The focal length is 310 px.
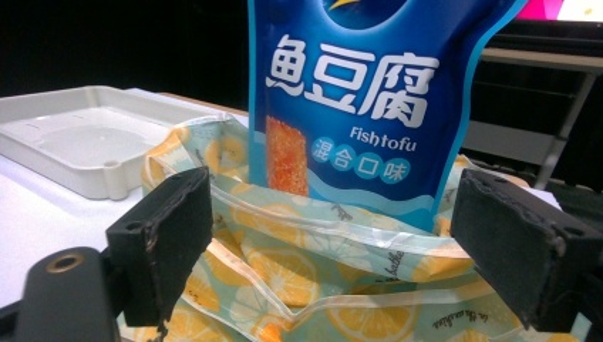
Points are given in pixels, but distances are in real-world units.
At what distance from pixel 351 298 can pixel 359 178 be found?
0.068 metres

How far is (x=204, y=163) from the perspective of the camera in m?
0.223

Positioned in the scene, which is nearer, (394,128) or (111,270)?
(111,270)

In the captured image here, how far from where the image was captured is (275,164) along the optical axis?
225mm

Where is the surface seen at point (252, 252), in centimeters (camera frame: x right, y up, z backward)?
(-3.1, -5.3, -19.8)

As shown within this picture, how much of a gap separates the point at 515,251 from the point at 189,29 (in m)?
1.379

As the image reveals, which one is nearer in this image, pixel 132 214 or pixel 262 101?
pixel 132 214

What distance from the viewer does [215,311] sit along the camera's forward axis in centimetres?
16.7

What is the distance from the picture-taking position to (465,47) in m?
0.150

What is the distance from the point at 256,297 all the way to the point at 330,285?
0.144 ft

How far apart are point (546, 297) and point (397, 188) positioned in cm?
11.8

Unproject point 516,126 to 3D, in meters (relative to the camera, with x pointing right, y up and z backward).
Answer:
(1.055, 0.217, -1.499)

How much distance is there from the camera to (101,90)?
0.553m

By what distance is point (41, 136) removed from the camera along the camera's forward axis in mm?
428

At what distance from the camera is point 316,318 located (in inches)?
6.47

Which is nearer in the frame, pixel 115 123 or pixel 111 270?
pixel 111 270

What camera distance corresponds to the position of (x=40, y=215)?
0.273 m

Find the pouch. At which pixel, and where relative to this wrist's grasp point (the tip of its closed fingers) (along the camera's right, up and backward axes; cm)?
[363,100], offset (2.6, 4.6, -6.3)
